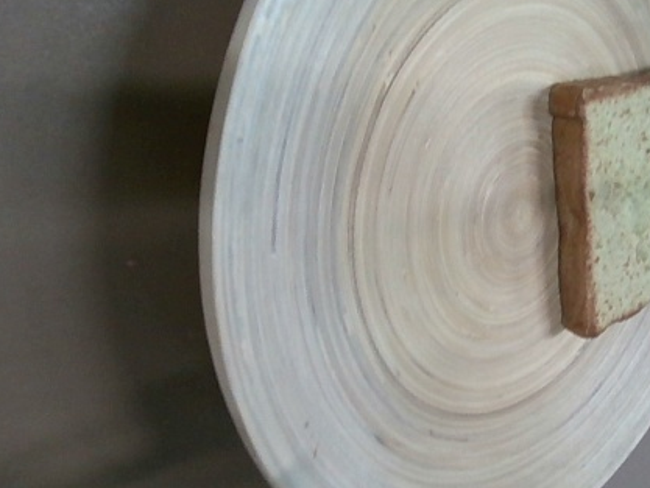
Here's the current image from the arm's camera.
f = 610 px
plate in frame: Y
